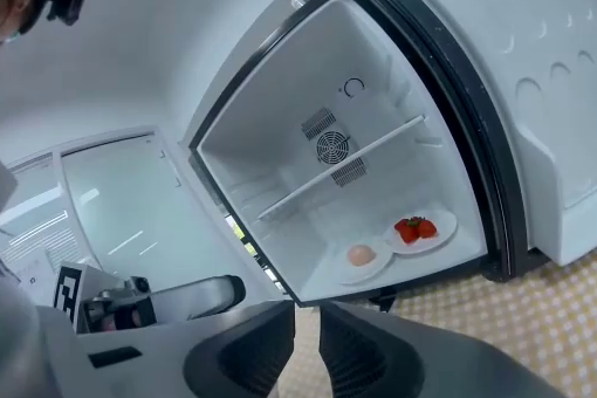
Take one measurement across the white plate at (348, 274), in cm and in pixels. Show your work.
Real size ≈ 13.2 cm
Edges: (337, 274), (388, 245)
Apparent size = √((388 - 337)² + (274 - 245)²) = 59 px
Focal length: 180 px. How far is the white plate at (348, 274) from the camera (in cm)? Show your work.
Depth = focal length × real size / apparent size = 180 × 13.2 / 59 = 40.3 cm
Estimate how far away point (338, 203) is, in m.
0.494
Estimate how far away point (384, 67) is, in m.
0.211
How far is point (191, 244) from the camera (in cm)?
136.8
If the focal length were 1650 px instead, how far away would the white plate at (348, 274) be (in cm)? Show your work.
Depth = focal length × real size / apparent size = 1650 × 13.2 / 59 = 369.2 cm
